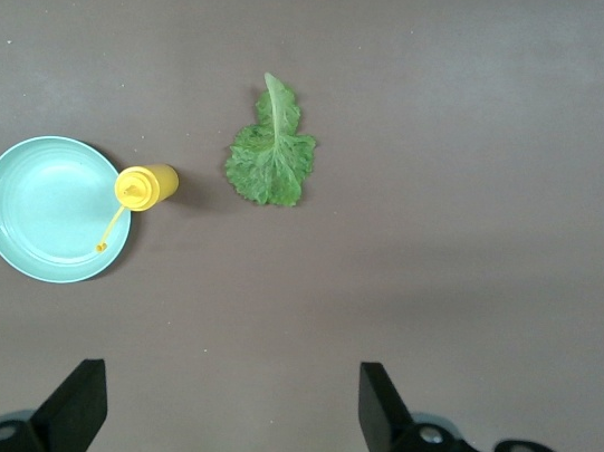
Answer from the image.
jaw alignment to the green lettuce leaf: 2 centimeters right, then 8 centimeters up
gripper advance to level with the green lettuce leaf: 43 centimeters
